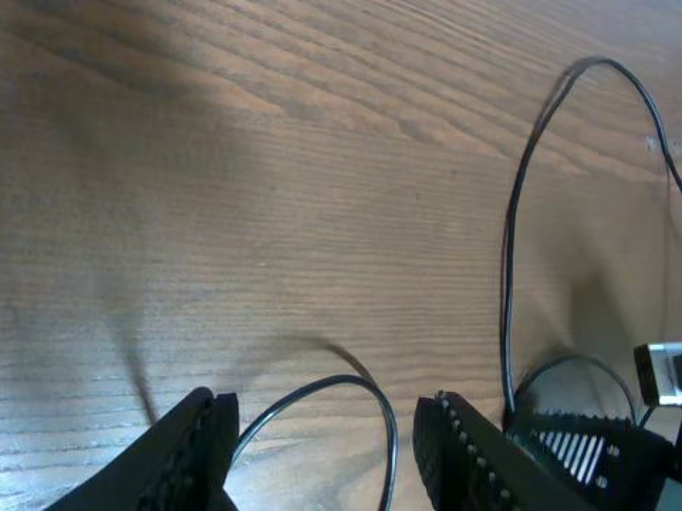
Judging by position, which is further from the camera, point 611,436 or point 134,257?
point 611,436

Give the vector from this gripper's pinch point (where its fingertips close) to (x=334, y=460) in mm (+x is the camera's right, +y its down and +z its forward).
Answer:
(0, 84, 169)

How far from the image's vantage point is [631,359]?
1.405 ft

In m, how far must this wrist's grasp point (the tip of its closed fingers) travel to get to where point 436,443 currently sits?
0.02

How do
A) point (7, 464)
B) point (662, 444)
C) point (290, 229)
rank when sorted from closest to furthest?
1. point (7, 464)
2. point (290, 229)
3. point (662, 444)

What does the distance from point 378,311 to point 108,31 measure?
20.5cm

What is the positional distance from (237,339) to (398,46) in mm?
212

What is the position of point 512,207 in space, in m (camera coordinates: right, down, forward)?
(0.128, -0.036, 0.349)

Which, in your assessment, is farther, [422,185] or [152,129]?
[422,185]

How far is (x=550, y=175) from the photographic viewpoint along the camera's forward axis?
1.241 ft

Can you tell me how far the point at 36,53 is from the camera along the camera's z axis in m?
0.20

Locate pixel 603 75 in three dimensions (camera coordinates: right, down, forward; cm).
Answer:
(23.9, -16.5, 42.5)

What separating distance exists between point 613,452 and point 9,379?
1.108ft

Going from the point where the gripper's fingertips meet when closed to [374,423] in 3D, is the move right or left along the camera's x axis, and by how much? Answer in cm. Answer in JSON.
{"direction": "right", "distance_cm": 2.4}

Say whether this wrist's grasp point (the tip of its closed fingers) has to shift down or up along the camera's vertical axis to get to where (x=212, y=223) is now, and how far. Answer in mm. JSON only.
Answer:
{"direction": "up", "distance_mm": 50}

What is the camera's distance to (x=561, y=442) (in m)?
0.31

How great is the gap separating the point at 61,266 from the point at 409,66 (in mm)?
238

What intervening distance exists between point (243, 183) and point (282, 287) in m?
0.06

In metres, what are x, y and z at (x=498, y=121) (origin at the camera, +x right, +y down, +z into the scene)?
(0.117, -0.101, 0.349)

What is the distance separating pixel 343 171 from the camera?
27.5cm

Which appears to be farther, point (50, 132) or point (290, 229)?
point (290, 229)

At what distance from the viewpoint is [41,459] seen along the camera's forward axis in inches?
7.50

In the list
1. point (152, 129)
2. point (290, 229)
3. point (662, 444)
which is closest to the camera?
point (152, 129)

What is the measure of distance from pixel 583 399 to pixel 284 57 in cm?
35.3

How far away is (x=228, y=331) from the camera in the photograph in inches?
9.26

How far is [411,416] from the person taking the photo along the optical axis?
0.964 feet

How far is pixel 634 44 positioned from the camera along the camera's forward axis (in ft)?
1.50
